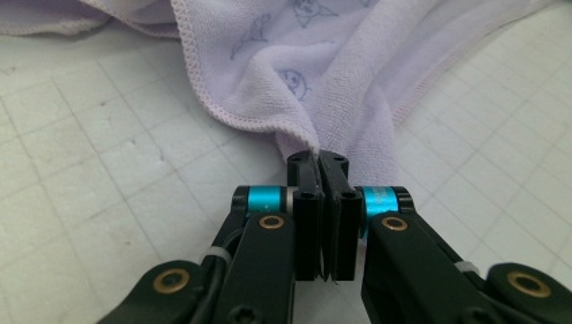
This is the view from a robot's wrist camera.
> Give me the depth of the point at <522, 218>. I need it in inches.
Approximately 5 inches.
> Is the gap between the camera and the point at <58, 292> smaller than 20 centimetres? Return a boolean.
true
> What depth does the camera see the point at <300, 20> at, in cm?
The depth is 17 centimetres.
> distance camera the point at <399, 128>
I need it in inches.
6 inches from the camera.
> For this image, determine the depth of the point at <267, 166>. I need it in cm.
The point at <267, 166> sits about 12 centimetres away.
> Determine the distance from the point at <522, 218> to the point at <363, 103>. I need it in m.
I'd say 0.08 metres.
